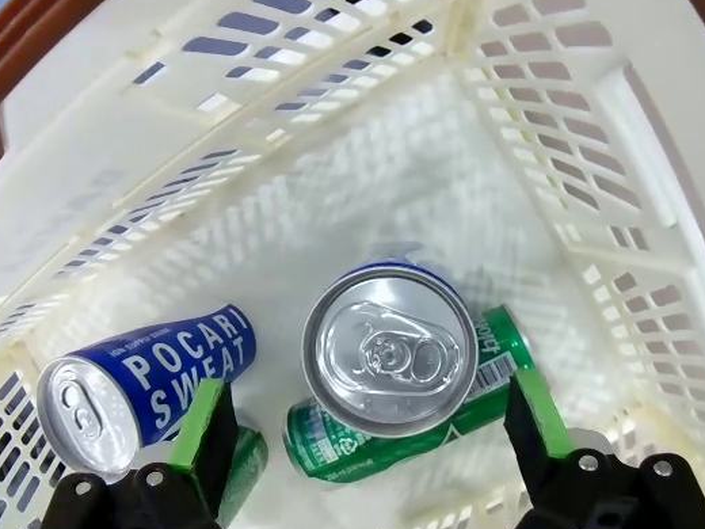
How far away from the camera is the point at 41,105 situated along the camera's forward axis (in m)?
0.093

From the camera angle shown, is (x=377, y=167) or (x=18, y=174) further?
(x=377, y=167)

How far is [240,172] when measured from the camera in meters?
0.265

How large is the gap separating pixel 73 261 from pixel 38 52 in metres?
0.171

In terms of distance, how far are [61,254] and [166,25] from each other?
0.476ft

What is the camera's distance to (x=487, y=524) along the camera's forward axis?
0.238 m

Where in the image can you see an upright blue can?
(389, 347)

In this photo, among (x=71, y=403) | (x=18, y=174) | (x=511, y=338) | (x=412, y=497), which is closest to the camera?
(x=18, y=174)

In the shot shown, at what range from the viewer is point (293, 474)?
28.8 cm

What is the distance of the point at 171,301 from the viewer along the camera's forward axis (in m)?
0.287

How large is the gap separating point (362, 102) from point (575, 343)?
17.9cm

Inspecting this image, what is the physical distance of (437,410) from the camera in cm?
17.0

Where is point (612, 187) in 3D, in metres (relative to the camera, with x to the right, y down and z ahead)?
(0.089, -0.026, 0.151)

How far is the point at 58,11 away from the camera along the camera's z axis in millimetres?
71

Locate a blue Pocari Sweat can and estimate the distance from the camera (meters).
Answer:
(144, 391), 0.167 meters

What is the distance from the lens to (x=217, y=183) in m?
0.265

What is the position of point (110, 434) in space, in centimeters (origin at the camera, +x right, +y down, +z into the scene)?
(-8.9, 6.3, 15.9)

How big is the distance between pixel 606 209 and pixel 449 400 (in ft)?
0.301

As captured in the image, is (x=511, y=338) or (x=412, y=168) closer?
(x=511, y=338)

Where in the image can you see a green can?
(446, 434)
